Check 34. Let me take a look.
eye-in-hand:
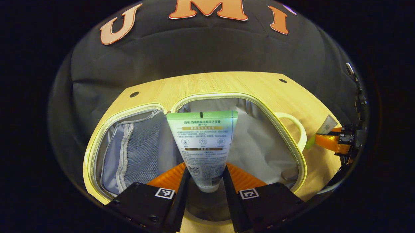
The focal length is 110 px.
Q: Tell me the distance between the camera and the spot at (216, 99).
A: 0.275 metres
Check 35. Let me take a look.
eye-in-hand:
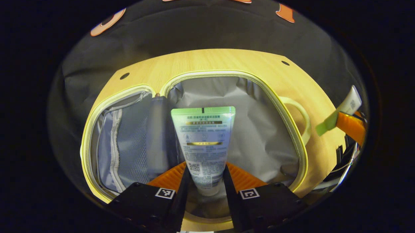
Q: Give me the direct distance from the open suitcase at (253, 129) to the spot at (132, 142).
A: 0.255 metres
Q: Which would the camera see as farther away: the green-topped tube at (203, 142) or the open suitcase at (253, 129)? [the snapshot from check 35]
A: the open suitcase
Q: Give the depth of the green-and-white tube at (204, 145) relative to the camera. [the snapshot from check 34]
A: 0.083 metres
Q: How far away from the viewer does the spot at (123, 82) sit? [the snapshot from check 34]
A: 0.482 metres
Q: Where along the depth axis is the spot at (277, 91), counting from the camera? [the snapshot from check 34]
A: 0.405 metres
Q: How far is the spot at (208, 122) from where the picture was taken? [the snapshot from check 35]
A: 0.076 metres
